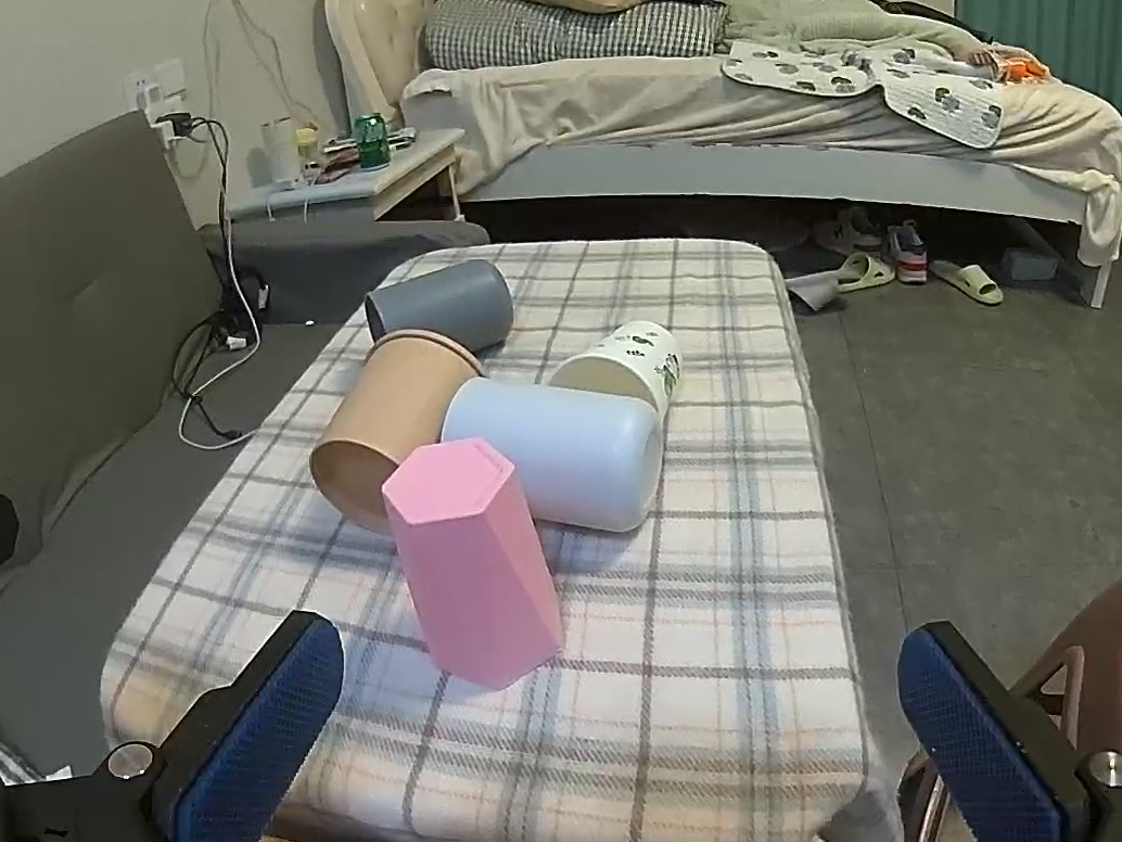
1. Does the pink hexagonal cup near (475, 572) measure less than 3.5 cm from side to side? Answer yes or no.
No
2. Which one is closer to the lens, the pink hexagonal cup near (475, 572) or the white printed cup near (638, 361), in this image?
The pink hexagonal cup
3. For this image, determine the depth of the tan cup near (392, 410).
~33.6 cm
